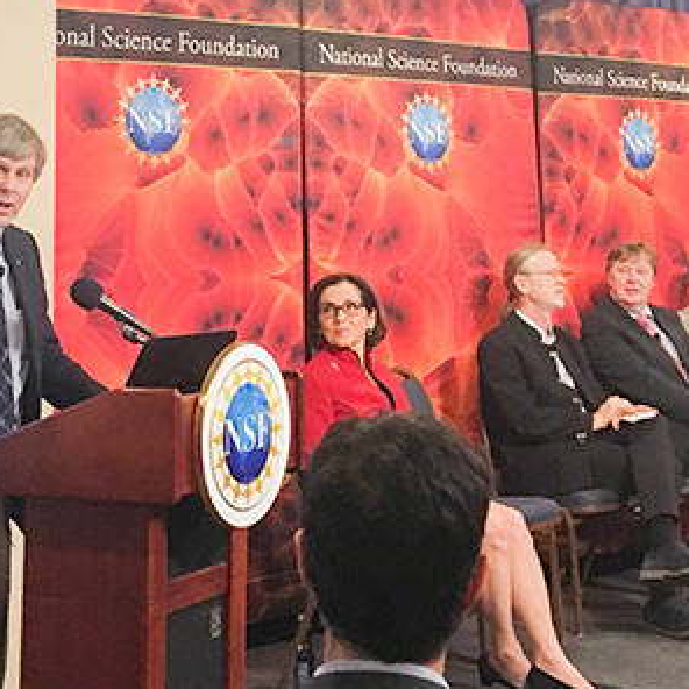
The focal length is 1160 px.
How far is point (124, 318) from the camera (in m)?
2.04
